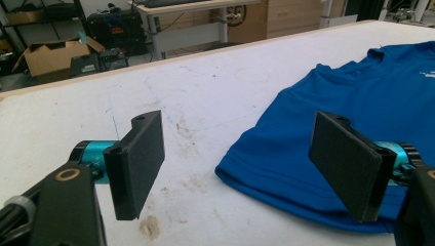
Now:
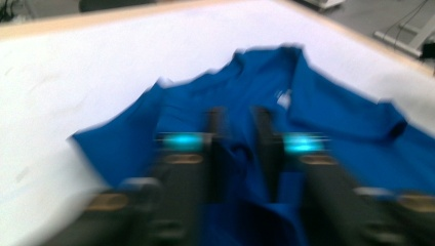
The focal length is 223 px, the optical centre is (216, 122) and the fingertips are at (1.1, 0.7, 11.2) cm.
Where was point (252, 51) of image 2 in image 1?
[388, 46]
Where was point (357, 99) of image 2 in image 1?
out of view
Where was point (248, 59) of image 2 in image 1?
[386, 51]
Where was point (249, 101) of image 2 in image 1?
[397, 77]
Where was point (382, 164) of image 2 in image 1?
out of view
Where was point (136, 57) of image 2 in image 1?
[290, 58]
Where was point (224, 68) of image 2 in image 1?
[363, 60]
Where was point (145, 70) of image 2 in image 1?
[300, 63]
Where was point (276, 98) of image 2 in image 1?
[423, 74]
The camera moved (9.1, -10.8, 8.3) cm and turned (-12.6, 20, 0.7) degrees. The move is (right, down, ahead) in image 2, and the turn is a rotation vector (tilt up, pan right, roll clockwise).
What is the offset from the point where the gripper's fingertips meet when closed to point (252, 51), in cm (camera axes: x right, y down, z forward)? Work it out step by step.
Match in image 1: (388, 46)
Lens distortion: small
Without the rotation = (388, 46) rotated by (12.6, -20, -0.7) degrees = (295, 4)
Parallax in y = 4 - 51 = -47 px
Pixels from centre = 4 - 122 = -118 px
Depth = (focal length * move down - pixels from centre * move ahead) / parallax = (223 * (-10.8) - (-118) * 8.3) / (-47) = (-2408.4 - (-979.4)) / (-47) = -1429 / (-47) = 30.4 cm
Right of the camera = (x - centre x) * depth / focal length = (252 - 216) * 30.4 / 223 = 4.9 cm
Down from the camera = (y - centre y) * depth / focal length = (51 - 122) * 30.4 / 223 = -9.7 cm
From the fingertips = (right, down, depth) - fingertips = (4.9, -9.7, 30.4) - (1.1, 0.7, 11.2) = (3.8, -10.4, 19.2) cm
Between the fingers? no
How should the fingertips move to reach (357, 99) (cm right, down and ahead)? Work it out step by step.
Match in image 1: out of view, so can't triangulate
Depth by eye ≈ 26.5 cm
Right of the camera = (x - centre x) * depth / focal length = (357 - 216) * 26.5 / 223 = 16.8 cm
Down from the camera = (y - centre y) * depth / focal length = (99 - 122) * 26.5 / 223 = -2.7 cm
From the fingertips = (right, down, depth) - fingertips = (16.8, -2.7, 26.5) - (1.1, 0.7, 11.2) = (15.7, -3.4, 15.3) cm
Between the fingers? no
